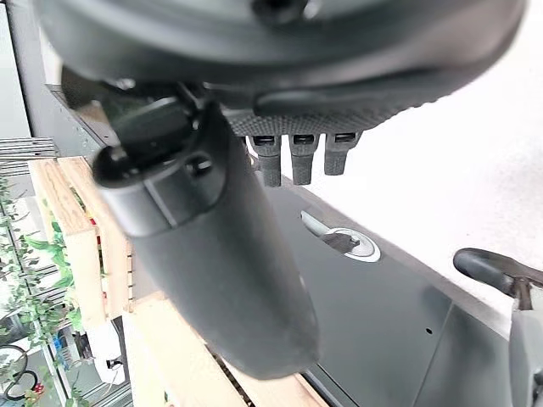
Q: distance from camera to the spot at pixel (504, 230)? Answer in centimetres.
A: Maybe 47.2cm.
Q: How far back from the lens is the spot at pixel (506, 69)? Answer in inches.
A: That's 16.5in.
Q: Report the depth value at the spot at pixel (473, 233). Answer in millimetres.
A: The depth is 504mm.
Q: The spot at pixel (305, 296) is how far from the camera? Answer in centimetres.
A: Estimated at 9.6cm.
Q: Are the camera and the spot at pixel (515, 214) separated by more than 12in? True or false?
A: true
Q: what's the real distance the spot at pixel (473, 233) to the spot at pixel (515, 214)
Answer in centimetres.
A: Estimated: 7.2cm.
